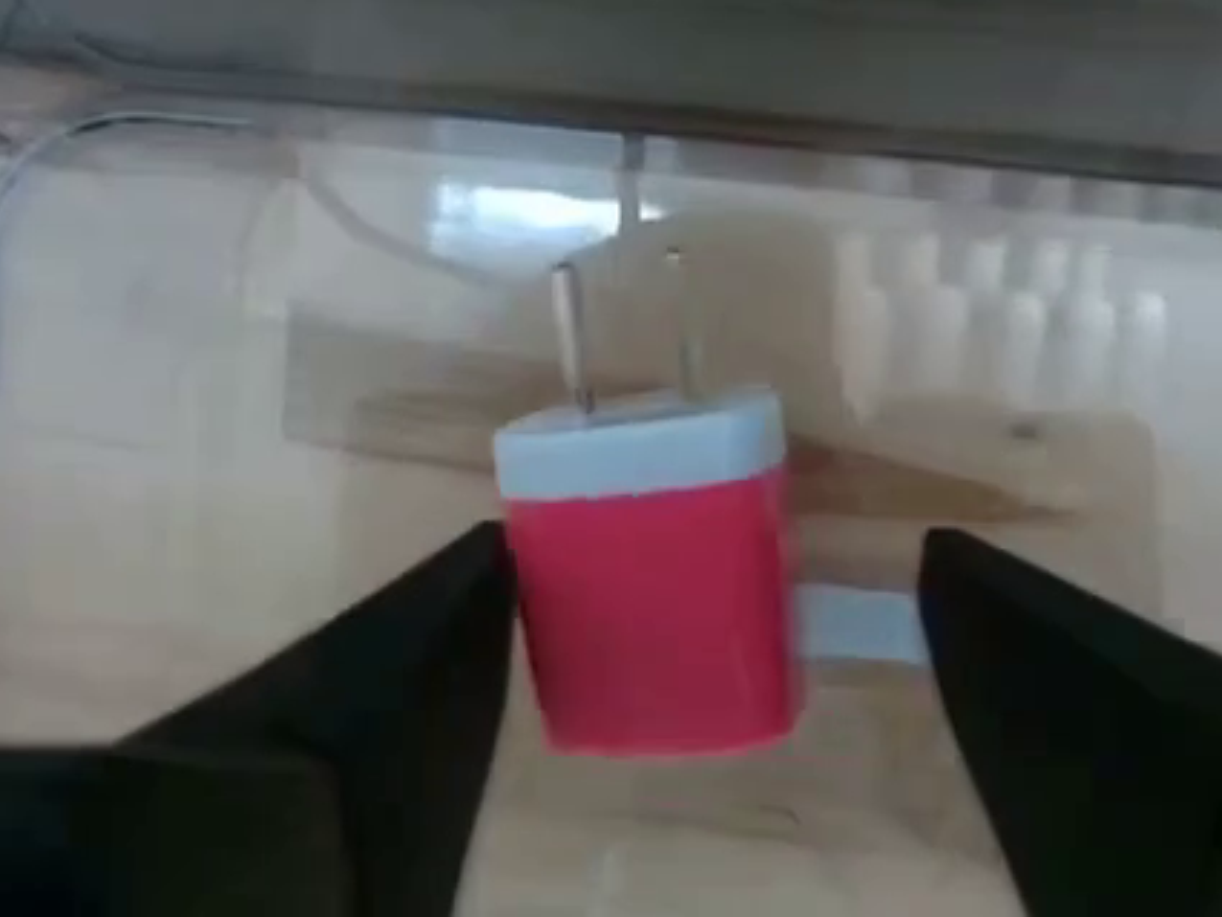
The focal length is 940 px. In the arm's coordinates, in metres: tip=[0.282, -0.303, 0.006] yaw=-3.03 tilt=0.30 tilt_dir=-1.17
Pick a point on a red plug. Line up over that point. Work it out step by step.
Red plug: at (654, 567)
Going straight down, the gripper lands at: (721, 564)
Gap right in the image ≈ -0.008 m
Gap up in the image ≈ 0.004 m
Image right, in the arm's axes = (cos(yaw), sin(yaw)) = (cos(-3.03), sin(-3.03)) = (-0.994, -0.111)
Image up, in the arm's axes = (-sin(yaw), cos(yaw)) = (0.111, -0.994)
Move = gap right × image right + gap up × image up = -0.008 × (-0.994, -0.111) + 0.004 × (0.111, -0.994) = (0.008, -0.003) m
New position = tip + move = (0.282, -0.303) + (0.008, -0.003) = (0.290, -0.306) m
Distance to move = √(0.008² + (-0.003)²) = 0.009 m
Already lined up (within 0.02 m)? 0.009 < 0.02, so yes
